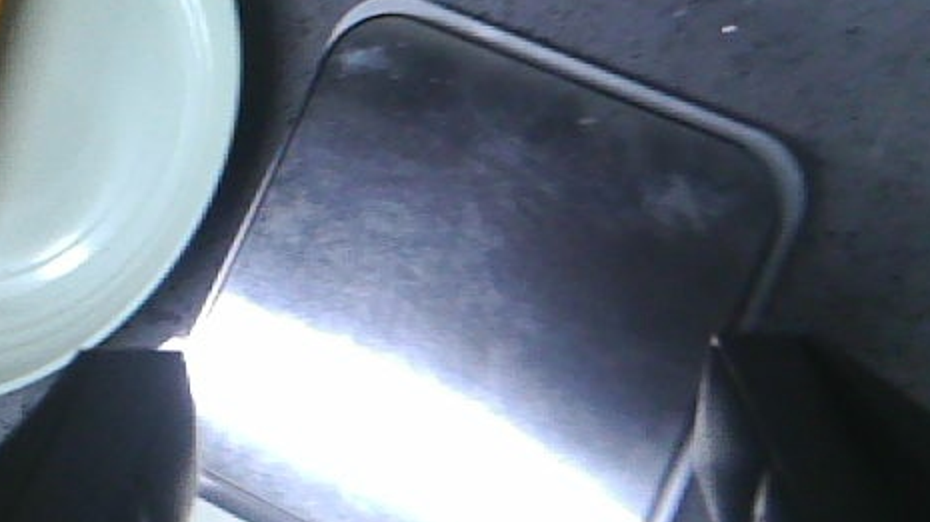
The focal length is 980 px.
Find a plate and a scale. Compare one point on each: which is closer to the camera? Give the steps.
Plate: at (103, 129), depth ~ 32.8 cm
Scale: at (499, 245), depth ~ 27.4 cm
Comparison: 27.4 < 32.8
Closer: scale
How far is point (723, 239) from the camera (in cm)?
26.6
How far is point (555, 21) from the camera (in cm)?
31.6
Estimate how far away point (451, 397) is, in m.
0.271
